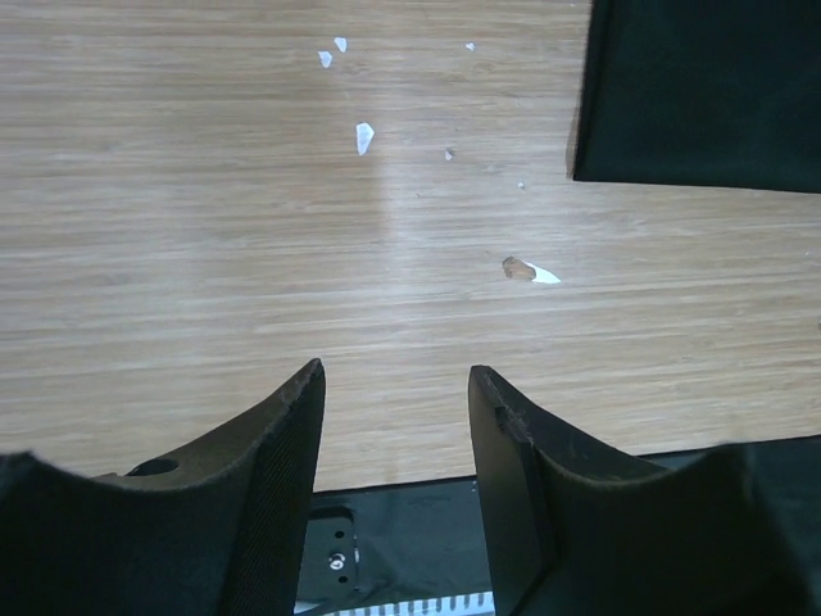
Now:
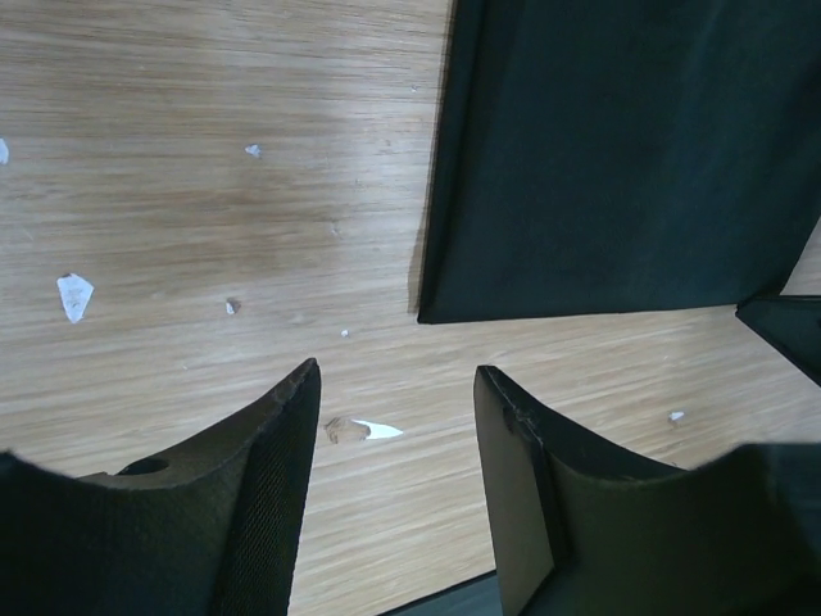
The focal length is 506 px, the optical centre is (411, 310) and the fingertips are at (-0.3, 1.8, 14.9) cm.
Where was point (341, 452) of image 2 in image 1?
[514, 289]
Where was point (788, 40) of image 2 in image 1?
out of view
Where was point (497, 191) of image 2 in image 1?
[633, 75]
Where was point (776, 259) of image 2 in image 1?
out of view
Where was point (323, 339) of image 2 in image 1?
[506, 187]
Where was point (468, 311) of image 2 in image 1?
[612, 173]
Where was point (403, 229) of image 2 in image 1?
[564, 106]
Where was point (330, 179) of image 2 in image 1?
[516, 66]
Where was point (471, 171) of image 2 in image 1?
[613, 59]
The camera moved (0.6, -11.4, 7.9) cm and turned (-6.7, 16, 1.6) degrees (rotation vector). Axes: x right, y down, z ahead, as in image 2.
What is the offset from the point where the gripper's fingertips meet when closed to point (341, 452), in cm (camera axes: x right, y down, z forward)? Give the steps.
In image 1: (514, 289)
Lens distortion: small
Without the rotation = (514, 289) rotated by (6.7, -16, -1.6) degrees = (370, 229)
Disparity in y = 229 - 452 = -223 px
Pixels from centre = 229 - 310 = -81 px
Depth = (focal length * move down - pixels from centre * move ahead) / disparity = (506 * (-11.4) - (-81) * 7.9) / (-223) = (-5768.4 - (-639.9)) / (-223) = -5128.5 / (-223) = 23.0 cm
Right of the camera = (x - centre x) * depth / focal length = (341 - 411) * 23.0 / 506 = -3.2 cm
Down from the camera = (y - centre y) * depth / focal length = (452 - 310) * 23.0 / 506 = 6.5 cm
From the fingertips = (right, down, depth) - fingertips = (-3.2, 6.5, 23.0) - (-0.3, 1.8, 14.9) = (-2.9, 4.7, 8.1) cm
Is that point where the fingertips would close? no
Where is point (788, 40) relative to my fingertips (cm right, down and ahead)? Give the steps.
In image 1: out of view, so can't triangulate
Estimated depth ≈ 22.1 cm
Right of the camera ≈ 16.7 cm
Down from the camera ≈ -12.0 cm
From the fingertips = (right, down, depth) - fingertips = (16.7, -12.0, 22.1) - (-0.3, 1.8, 14.9) = (17.0, -13.8, 7.2) cm
Is that point where the fingertips would close? no
